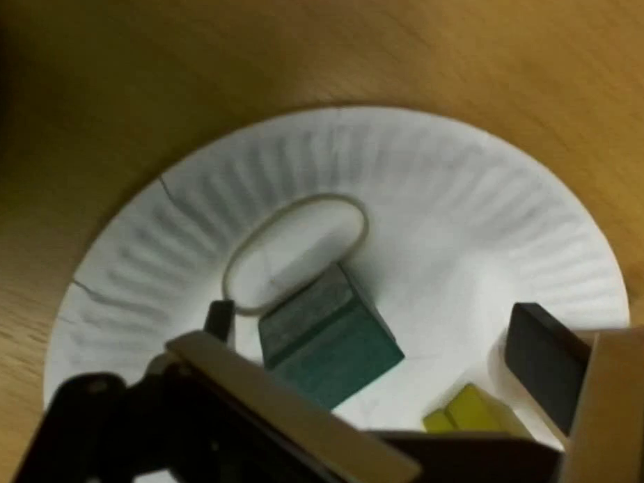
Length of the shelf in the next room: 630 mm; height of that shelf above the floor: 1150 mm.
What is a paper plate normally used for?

It is normally used for serving or holding food.

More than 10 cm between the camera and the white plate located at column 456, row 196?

yep

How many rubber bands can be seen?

Just one

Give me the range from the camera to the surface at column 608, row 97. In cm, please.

19.7 cm

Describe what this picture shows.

A gripper is over a white paper plate on a wooden surface, with a green block, a yellow block and a thin rubber band on the plate.

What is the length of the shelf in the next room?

The shelf in the next room is 630 mm long.

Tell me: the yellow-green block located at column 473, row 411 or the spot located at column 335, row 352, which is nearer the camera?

the spot located at column 335, row 352

